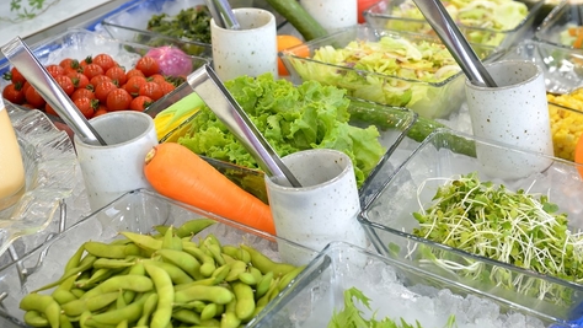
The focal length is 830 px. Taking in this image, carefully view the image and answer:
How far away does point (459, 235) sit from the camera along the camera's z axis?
1.07 m

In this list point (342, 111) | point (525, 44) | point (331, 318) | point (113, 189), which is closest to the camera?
point (331, 318)

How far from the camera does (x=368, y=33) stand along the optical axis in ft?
5.44

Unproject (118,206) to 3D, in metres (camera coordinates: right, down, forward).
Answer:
(-0.22, 0.06, 1.06)

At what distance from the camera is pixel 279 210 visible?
103 cm

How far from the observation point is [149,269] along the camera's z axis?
905 millimetres

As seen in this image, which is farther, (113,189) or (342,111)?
(342,111)

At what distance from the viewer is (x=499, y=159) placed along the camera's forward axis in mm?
1217

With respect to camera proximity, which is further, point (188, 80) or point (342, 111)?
point (342, 111)

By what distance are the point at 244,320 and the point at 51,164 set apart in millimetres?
388

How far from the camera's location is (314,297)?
949 millimetres

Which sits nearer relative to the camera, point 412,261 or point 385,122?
point 412,261

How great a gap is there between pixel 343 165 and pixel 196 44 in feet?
2.15

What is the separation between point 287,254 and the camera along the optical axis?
1002 mm

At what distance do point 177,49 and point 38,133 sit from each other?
1.49ft

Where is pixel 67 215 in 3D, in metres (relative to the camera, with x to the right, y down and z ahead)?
(-0.32, 0.07, 1.17)

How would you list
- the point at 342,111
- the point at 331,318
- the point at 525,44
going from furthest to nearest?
the point at 525,44, the point at 342,111, the point at 331,318

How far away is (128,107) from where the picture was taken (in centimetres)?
140

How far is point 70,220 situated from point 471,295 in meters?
0.56

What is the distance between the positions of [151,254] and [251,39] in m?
0.57

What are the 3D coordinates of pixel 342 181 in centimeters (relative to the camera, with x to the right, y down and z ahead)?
(6, 2, 102)

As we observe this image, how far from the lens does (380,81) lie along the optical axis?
1427 millimetres

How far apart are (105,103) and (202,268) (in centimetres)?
56
